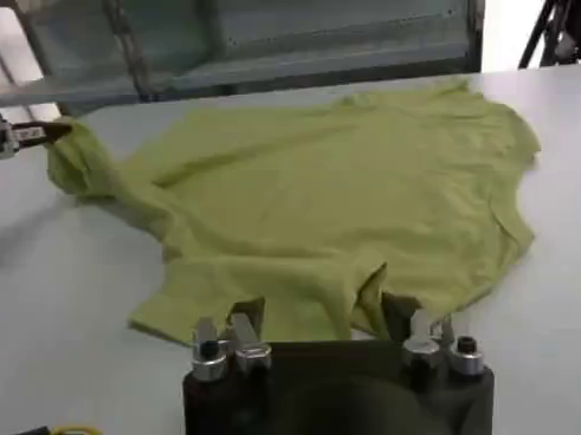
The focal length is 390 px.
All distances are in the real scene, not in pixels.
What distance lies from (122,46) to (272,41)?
52.5cm

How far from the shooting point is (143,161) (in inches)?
20.92

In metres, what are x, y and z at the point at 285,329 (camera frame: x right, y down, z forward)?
(-0.003, 0.070, 0.245)

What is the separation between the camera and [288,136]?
49.5 centimetres

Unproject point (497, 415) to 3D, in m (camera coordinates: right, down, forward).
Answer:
(0.095, 0.091, 0.170)

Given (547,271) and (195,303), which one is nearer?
(547,271)

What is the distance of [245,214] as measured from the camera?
0.362 meters

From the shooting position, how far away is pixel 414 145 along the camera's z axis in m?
0.409

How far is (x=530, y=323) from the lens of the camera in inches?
8.08

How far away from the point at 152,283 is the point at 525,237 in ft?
0.907

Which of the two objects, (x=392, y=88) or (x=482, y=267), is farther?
(x=392, y=88)

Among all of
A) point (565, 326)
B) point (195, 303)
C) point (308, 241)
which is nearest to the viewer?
point (565, 326)

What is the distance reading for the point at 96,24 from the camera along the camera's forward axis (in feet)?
5.644

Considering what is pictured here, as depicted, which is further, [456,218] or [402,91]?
[402,91]

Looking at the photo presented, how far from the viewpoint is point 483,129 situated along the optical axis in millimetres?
406

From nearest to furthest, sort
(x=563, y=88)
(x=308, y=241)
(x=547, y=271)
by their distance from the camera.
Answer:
(x=547, y=271) → (x=308, y=241) → (x=563, y=88)

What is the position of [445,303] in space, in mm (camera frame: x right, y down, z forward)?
(93, 51, 228)

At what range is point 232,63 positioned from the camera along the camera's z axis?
4.336 ft

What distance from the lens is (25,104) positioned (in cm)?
160.4

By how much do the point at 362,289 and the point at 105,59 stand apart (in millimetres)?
1934

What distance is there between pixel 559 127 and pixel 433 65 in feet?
3.367

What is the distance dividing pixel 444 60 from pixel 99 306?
51.29 inches

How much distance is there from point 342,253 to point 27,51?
2.682 metres
